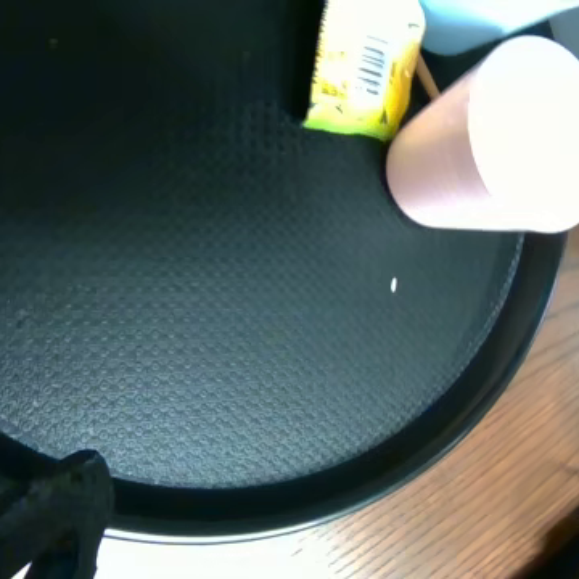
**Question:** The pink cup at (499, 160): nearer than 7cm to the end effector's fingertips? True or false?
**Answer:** false

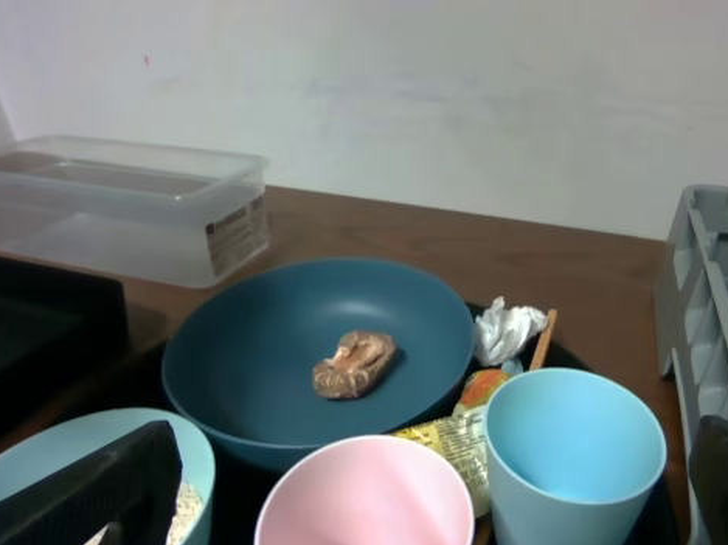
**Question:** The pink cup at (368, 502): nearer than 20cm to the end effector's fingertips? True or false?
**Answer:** true

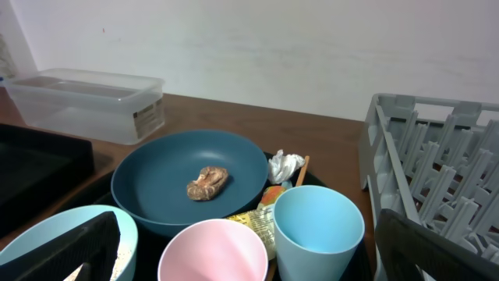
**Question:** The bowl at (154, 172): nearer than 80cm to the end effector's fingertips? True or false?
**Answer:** true

